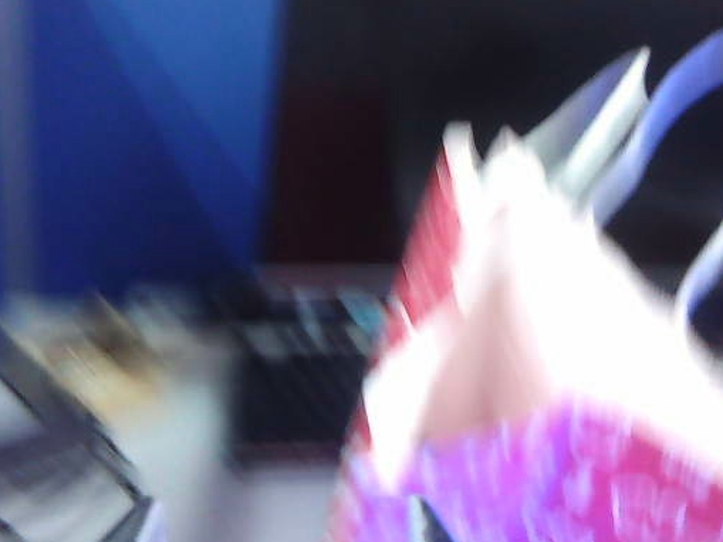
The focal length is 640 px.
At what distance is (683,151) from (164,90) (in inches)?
18.63

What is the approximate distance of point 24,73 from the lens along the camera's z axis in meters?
0.59

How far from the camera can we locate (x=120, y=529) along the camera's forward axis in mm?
85

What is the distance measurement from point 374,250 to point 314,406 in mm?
149

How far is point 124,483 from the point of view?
488 mm

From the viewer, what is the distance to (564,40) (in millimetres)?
470

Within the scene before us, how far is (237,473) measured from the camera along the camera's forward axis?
1.690 ft

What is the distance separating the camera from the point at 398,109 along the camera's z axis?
1.521ft

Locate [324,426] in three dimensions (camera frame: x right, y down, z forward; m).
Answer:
(-0.030, 0.128, 0.534)

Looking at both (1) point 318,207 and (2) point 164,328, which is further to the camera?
(2) point 164,328

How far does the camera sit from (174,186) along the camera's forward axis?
26.16 inches

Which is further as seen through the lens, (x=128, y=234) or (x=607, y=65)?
(x=128, y=234)

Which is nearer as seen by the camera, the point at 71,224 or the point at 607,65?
the point at 607,65

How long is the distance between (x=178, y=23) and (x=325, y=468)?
42.5 centimetres

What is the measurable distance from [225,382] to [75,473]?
0.18m

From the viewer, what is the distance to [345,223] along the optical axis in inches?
19.38

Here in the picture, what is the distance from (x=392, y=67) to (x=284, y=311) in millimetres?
329

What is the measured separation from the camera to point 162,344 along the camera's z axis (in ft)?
2.06

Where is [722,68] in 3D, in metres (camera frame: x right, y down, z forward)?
(0.284, -0.160, 0.512)

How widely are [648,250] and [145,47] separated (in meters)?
0.50

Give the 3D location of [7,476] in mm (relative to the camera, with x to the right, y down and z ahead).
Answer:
(-236, 137, 432)
